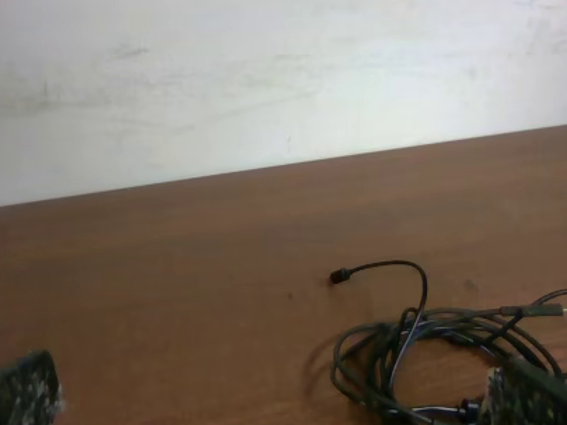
**What's the front-to-back distance from the spot at pixel (80, 385) to the spot at pixel (472, 35), relative to the camera? Measure in millimetres. Tell me briefly.**
I'd say 299 mm.

**The spot at pixel (151, 73) closer than the spot at pixel (226, 238)? Answer yes or no.**
No.

**Find the depth of the spot at pixel (347, 116). Measure in millimetres. Tell me briefly.**
I'd say 632 mm.

**Please report the distance between the lens and the spot at pixel (546, 126). Measure in millimetres. Tell me briefly.**
It's 706 mm away.

**How far away does the spot at pixel (380, 218) sit from the point where this was shot? Measure in millimetres. Tell me briefly.**
495 mm.

